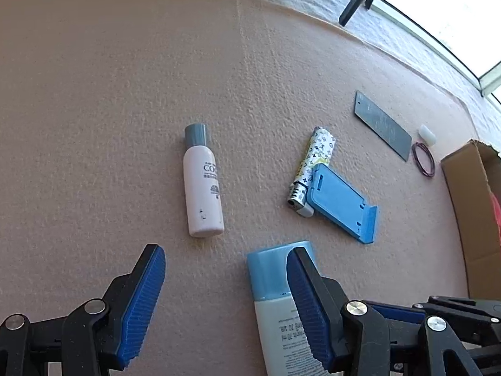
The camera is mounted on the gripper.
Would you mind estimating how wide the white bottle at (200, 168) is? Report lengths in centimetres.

About 1.9 cm.

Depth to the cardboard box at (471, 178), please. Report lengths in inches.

It's roughly 10.7 in from the lens.

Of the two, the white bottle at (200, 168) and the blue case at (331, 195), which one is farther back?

It's the blue case.

